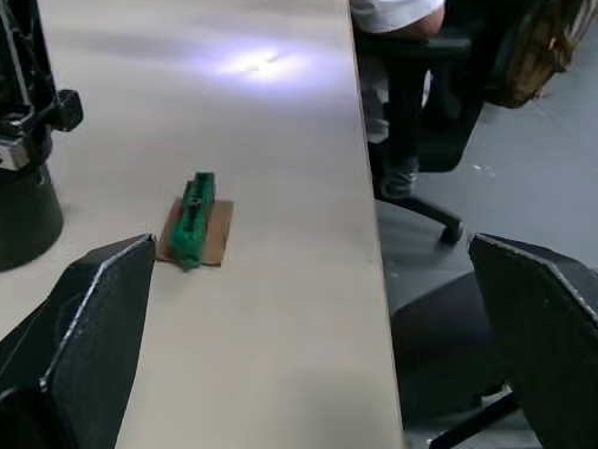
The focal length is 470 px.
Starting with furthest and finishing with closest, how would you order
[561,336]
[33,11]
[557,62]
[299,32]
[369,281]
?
[557,62], [299,32], [369,281], [33,11], [561,336]

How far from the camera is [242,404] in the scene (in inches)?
5.75

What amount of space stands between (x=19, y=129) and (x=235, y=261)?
0.301ft

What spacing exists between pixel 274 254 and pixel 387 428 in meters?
0.08

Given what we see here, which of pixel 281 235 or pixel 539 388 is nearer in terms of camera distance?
pixel 539 388

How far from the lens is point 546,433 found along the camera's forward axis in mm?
76

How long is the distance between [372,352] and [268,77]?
0.762 feet

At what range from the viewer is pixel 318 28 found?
42.0cm

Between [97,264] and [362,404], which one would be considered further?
[362,404]

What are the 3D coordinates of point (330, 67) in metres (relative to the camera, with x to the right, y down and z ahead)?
(0.024, -0.120, 0.355)

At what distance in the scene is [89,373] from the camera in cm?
6.6

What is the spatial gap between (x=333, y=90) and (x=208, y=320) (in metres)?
0.21

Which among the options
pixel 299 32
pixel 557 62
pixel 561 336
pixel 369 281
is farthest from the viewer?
pixel 557 62

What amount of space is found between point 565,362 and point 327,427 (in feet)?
0.30

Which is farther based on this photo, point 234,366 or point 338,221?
point 338,221

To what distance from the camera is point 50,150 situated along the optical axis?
16.1 centimetres

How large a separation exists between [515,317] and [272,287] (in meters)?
0.11

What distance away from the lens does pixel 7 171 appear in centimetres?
14.9

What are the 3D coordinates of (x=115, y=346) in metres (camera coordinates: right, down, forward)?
(-0.031, 0.021, 0.076)

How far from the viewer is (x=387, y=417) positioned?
0.15 metres

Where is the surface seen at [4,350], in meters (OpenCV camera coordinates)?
(-0.040, 0.017, 0.060)

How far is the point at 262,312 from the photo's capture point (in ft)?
0.57

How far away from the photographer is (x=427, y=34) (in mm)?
674
